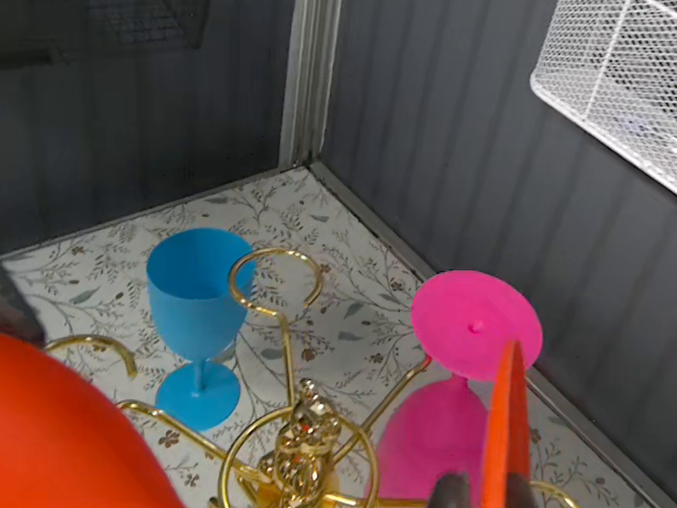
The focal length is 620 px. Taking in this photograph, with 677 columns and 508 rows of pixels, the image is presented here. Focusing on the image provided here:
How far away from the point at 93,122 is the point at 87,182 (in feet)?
0.263

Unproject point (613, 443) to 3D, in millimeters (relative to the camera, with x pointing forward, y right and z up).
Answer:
(660, 305, -195)

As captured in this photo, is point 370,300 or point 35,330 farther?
point 370,300

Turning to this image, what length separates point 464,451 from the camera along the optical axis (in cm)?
37.9

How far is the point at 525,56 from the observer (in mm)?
613

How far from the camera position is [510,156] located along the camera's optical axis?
677mm

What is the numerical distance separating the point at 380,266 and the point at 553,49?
1.406 feet

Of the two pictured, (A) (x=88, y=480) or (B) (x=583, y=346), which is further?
(B) (x=583, y=346)

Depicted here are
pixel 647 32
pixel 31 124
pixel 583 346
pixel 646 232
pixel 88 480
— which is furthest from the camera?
pixel 31 124

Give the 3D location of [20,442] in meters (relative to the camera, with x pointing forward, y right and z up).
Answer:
(0.120, -0.049, -0.027)

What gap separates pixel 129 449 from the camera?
12.9 centimetres

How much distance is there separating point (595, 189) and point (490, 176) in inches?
5.77

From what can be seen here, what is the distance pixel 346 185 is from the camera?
0.950 meters

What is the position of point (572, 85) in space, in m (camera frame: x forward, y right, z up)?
(0.432, 0.177, 0.120)

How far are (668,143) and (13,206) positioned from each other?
2.371 ft

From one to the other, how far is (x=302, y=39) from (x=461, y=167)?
299 millimetres

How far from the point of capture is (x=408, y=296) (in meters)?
0.788

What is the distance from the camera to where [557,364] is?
2.372ft

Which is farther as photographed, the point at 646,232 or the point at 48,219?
the point at 48,219

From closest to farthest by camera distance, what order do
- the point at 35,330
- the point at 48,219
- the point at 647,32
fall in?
the point at 35,330
the point at 647,32
the point at 48,219

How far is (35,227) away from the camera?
2.777ft

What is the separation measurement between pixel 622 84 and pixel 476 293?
0.181m

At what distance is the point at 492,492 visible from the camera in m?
0.083
